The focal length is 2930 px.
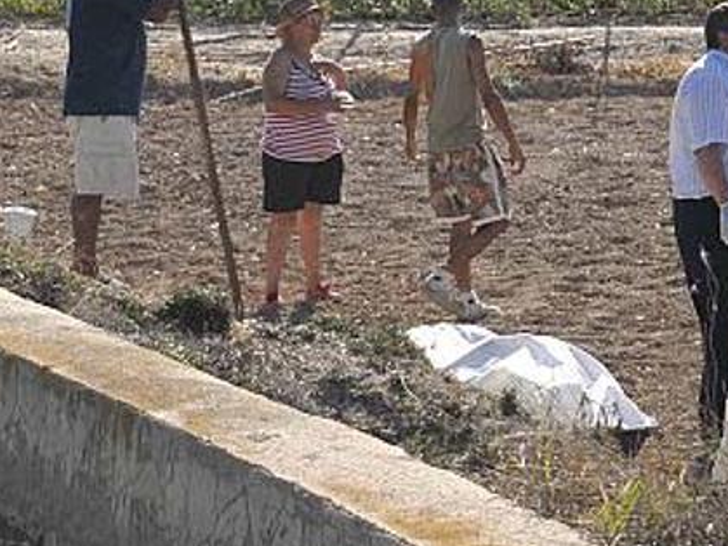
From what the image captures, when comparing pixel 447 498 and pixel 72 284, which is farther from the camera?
pixel 72 284

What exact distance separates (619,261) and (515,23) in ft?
33.5

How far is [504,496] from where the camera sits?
7.90m

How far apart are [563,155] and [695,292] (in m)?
6.81

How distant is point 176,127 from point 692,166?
8400mm

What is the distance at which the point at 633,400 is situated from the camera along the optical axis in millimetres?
10788

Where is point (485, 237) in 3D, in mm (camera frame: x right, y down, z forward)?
(518, -152, 12482)

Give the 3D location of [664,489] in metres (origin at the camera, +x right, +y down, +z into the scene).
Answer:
(0.76, 0.54, 7.35)

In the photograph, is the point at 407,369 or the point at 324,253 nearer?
the point at 407,369

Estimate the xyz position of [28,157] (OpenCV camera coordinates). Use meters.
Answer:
(-1.91, -0.66, 16.78)

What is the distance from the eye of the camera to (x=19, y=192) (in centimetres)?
1558

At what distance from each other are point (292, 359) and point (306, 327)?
0.90 meters

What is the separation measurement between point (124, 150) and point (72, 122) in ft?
0.82

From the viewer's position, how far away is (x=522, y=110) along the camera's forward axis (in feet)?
61.2

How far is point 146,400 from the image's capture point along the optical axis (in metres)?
8.74

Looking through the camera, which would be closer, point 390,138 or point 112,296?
point 112,296

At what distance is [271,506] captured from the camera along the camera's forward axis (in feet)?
25.9

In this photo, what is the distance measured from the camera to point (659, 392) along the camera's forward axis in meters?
11.0

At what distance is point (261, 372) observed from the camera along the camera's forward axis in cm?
956

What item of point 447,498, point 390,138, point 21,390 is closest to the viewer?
point 447,498

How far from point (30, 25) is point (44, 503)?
14422mm

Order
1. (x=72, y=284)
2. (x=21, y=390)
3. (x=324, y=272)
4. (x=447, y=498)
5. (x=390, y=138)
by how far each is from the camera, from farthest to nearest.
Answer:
(x=390, y=138) → (x=324, y=272) → (x=72, y=284) → (x=21, y=390) → (x=447, y=498)

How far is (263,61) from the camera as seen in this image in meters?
21.0
